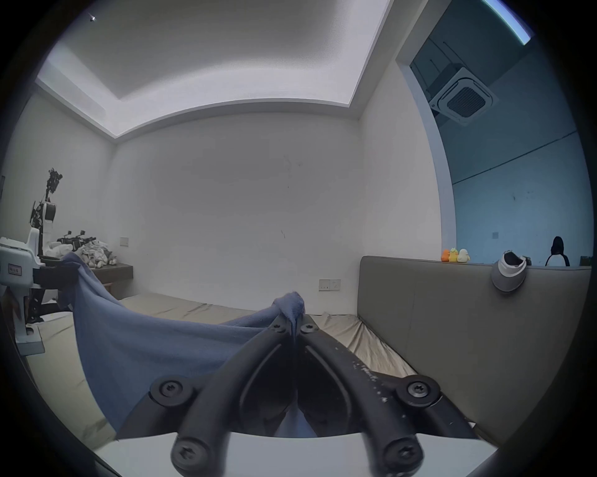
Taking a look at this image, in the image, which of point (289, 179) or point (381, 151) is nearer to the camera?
point (381, 151)

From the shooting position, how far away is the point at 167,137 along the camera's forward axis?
1379mm

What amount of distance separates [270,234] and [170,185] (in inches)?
44.26

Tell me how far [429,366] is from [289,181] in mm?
1498

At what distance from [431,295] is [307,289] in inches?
38.27

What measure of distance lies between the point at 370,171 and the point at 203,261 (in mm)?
1590

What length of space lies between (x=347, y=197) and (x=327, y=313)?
98.4 cm

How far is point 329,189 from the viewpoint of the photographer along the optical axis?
142.3cm

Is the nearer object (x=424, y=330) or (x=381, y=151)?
(x=424, y=330)

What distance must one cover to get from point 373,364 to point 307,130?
181.8 centimetres

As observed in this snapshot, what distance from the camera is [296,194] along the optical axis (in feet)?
4.631

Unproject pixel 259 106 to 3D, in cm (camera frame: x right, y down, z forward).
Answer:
(-37.4, -127.0, 134.4)

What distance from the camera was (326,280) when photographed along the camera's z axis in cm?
138.8

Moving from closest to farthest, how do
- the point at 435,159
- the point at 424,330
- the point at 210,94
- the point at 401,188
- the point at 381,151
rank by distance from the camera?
the point at 424,330 < the point at 435,159 < the point at 401,188 < the point at 381,151 < the point at 210,94

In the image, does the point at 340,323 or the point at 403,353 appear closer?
the point at 403,353

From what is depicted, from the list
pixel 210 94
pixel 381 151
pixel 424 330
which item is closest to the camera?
pixel 424 330

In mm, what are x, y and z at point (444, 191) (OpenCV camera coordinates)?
(650, -213, 594)

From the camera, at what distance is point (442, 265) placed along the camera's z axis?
0.504 metres

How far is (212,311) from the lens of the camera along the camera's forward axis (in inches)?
47.23

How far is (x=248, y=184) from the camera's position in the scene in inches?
55.14

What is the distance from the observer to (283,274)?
137.7 cm

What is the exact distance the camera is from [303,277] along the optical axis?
4.537ft

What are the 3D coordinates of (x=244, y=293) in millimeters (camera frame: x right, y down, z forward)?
(-445, 446, 1355)
